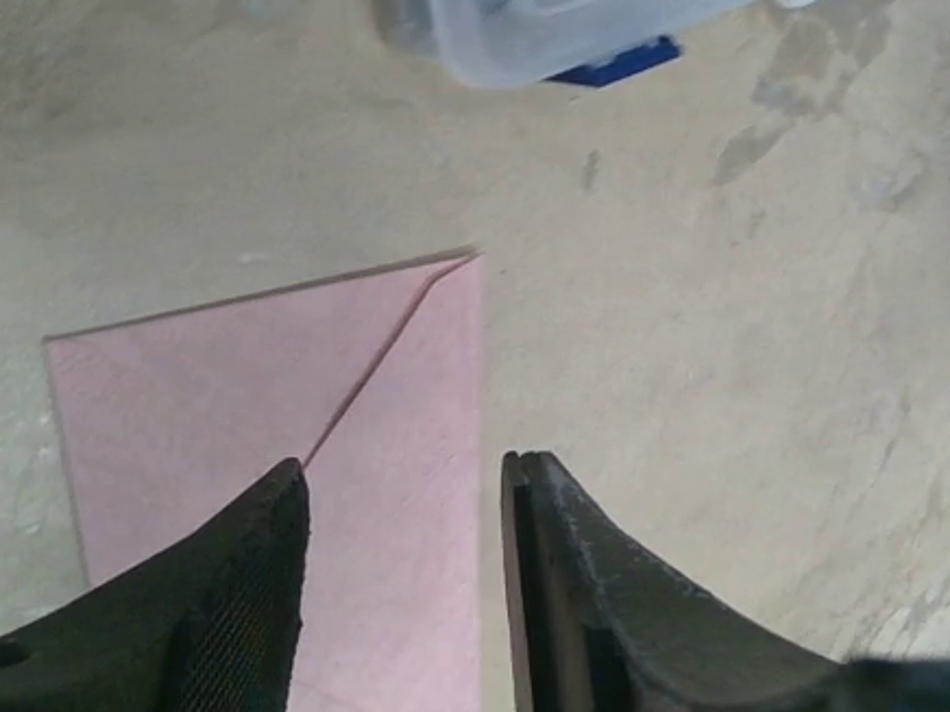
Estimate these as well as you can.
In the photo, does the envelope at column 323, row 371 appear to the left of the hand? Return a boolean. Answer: True
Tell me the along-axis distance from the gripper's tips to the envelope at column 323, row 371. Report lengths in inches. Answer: Roughly 2.6 inches
